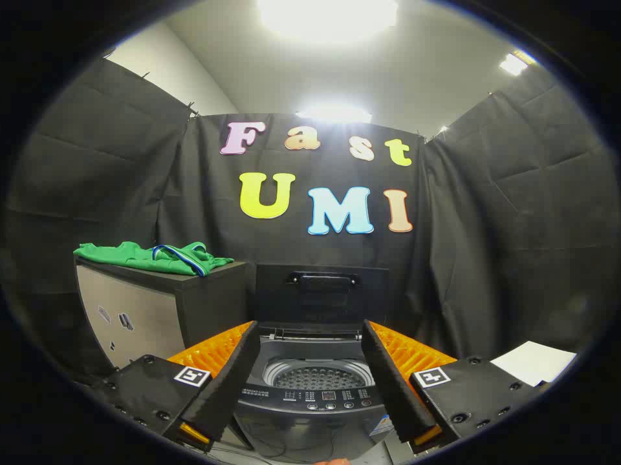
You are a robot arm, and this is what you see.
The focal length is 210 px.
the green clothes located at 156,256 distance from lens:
28.1 cm
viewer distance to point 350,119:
136.4 cm
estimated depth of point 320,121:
130.7 cm
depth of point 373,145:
128.3 cm
